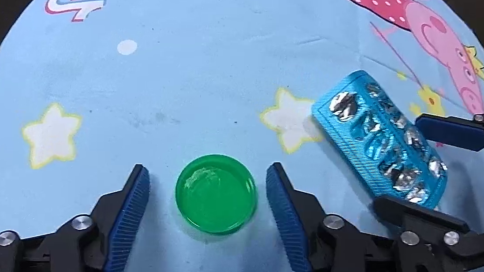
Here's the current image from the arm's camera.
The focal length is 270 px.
Side to side, the width of the round green lid located at (214,192) is about 1.5 in.
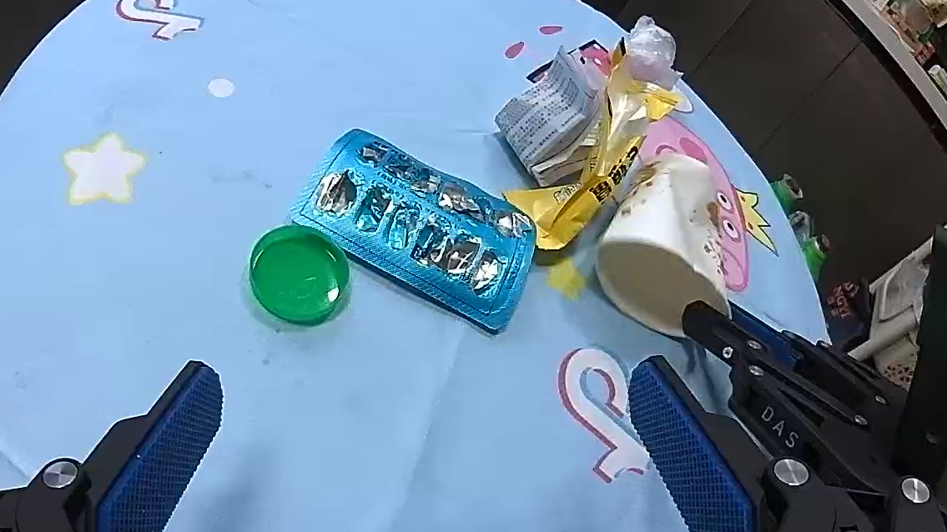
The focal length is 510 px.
Side to side, the width of the green lid located at (296,267) is about 1.5 in.
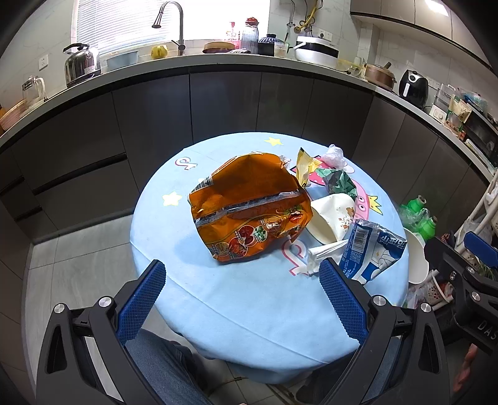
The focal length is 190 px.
Side to side, the width of the large orange snack bag located at (251,203) is about 5.7 in.
